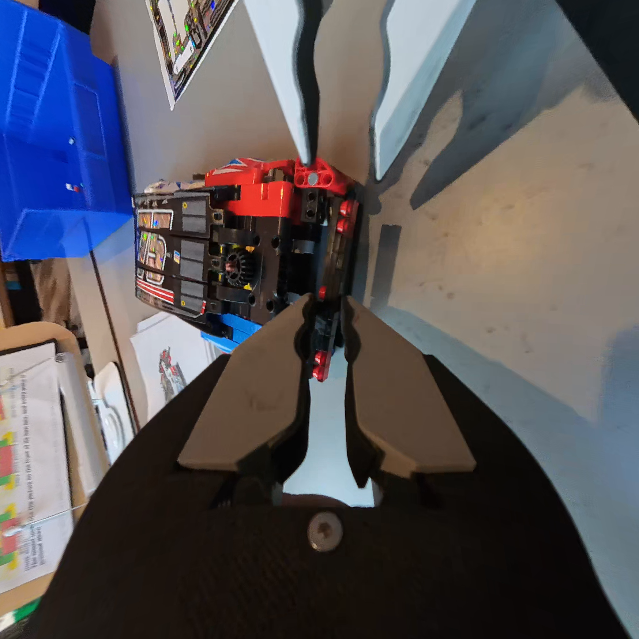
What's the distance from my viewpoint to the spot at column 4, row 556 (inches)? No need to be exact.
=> Approximately 14 inches
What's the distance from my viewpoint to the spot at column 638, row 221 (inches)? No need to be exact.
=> Approximately 4 inches
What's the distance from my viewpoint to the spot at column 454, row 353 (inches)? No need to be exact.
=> Approximately 6 inches
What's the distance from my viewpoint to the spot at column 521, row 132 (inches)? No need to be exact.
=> Approximately 5 inches
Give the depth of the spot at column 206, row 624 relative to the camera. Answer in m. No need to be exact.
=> Approximately 0.04 metres
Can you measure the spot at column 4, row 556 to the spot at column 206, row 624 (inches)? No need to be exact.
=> Approximately 20 inches
